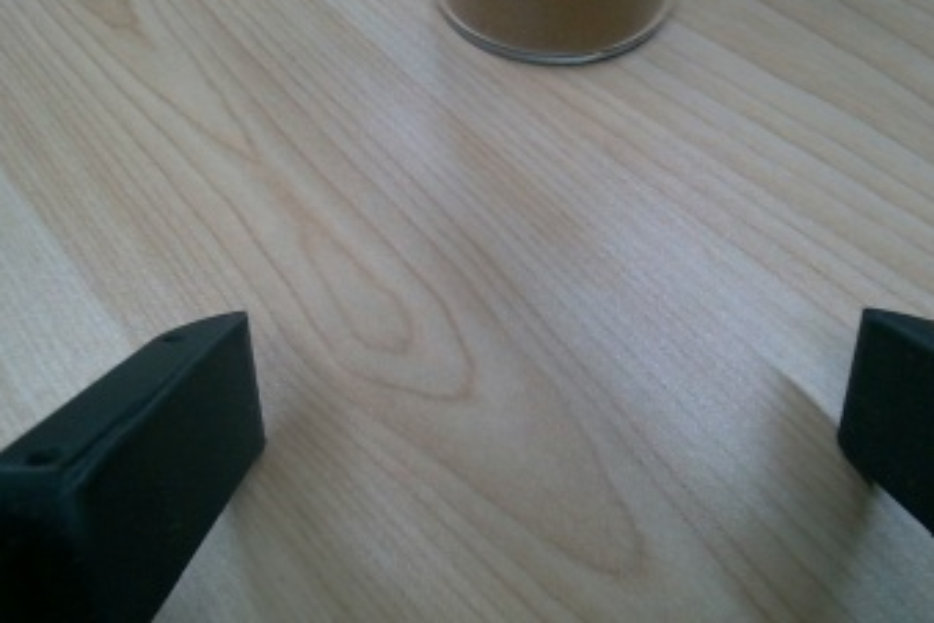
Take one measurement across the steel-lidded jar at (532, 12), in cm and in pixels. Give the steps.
True size: about 5.0 cm
Edges: (444, 12), (665, 12)
Size in the image = 665 - 444 = 221 px
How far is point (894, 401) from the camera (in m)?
0.08
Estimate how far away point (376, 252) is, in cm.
11.1
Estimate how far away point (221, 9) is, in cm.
14.0
